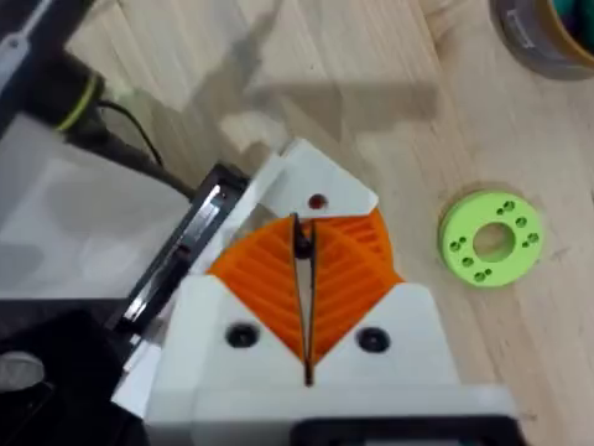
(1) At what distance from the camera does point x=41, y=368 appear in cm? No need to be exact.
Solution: About 146 centimetres.
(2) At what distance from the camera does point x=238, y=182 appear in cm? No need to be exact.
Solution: About 22 centimetres.
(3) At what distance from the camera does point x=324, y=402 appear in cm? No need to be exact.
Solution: About 10 centimetres.
